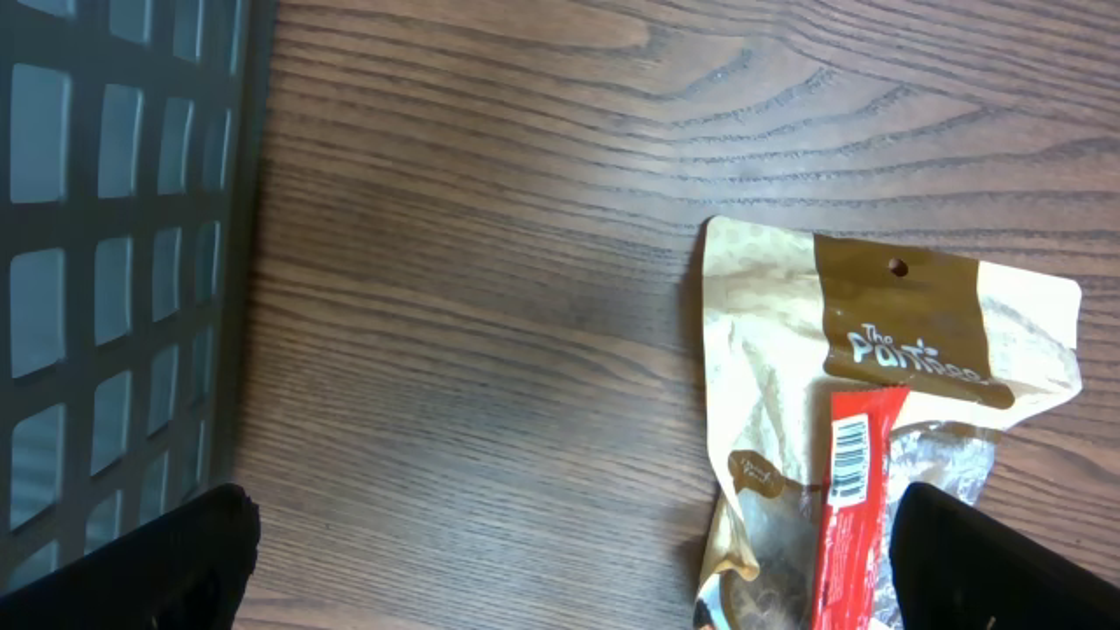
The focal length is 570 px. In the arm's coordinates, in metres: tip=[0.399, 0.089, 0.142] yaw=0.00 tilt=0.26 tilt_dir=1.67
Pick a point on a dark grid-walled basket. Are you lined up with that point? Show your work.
Dark grid-walled basket: pixel (133, 76)
Where the gripper would land: (569, 326)
Gap right in the picture ≈ -0.105 m
Gap up in the picture ≈ 0.082 m
Picture right, in the arm's axes = (cos(yaw), sin(yaw)) = (cos(0.00), sin(0.00)) = (1.000, 0.000)
Picture up, in the arm's axes = (-sin(yaw), cos(yaw)) = (0.000, 1.000)
Move = gap right × picture right + gap up × picture up = -0.105 × (1.000, 0.000) + 0.082 × (0.000, 1.000) = (-0.105, 0.082) m
Goal = tip + move = (0.399, 0.089) + (-0.105, 0.082) = (0.294, 0.171) m
Length of the move = √((-0.105)² + 0.082²) = 0.133 m
Lined up (within 0.02 m)? 0.133 ≥ 0.02, so no
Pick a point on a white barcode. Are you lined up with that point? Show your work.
White barcode: pixel (849, 429)
Where the gripper would land: (569, 326)
Gap right in the picture ≈ 0.102 m
Gap up in the picture ≈ -0.026 m
Picture right, in the arm's axes = (cos(yaw), sin(yaw)) = (cos(0.00), sin(0.00)) = (1.000, 0.000)
Picture up, in the arm's axes = (-sin(yaw), cos(yaw)) = (0.000, 1.000)
Move = gap right × picture right + gap up × picture up = 0.102 × (1.000, 0.000) + (-0.026) × (0.000, 1.000) = (0.102, -0.026) m
Goal = tip + move = (0.399, 0.089) + (0.102, -0.026) = (0.501, 0.063) m
Length of the move = √(0.102² + (-0.026)²) = 0.105 m
Lined up (within 0.02 m)? 0.105 ≥ 0.02, so no
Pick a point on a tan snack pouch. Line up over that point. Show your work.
Tan snack pouch: pixel (837, 314)
Where the gripper would land: (569, 326)
Gap right in the picture ≈ 0.102 m
Gap up in the picture ≈ 0.012 m
Picture right, in the arm's axes = (cos(yaw), sin(yaw)) = (cos(0.00), sin(0.00)) = (1.000, 0.000)
Picture up, in the arm's axes = (-sin(yaw), cos(yaw)) = (0.000, 1.000)
Move = gap right × picture right + gap up × picture up = 0.102 × (1.000, 0.000) + 0.012 × (0.000, 1.000) = (0.102, 0.012) m
Goal = tip + move = (0.399, 0.089) + (0.102, 0.012) = (0.501, 0.101) m
Length of the move = √(0.102² + 0.012²) = 0.103 m
Lined up before moving (within 0.02 m)? 0.103 ≥ 0.02, so no
